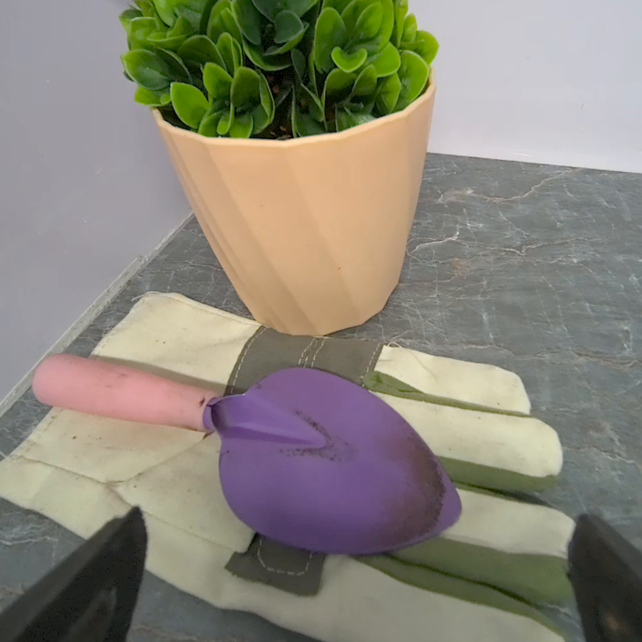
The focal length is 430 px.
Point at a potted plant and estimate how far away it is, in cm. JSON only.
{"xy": [277, 60], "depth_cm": 17.9}
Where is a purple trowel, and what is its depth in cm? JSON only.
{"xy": [332, 477], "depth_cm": 17.3}
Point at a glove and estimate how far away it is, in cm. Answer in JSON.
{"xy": [431, 612], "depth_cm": 15.4}
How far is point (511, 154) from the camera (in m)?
0.410
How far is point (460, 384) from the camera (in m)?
0.219
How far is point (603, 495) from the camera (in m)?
0.188
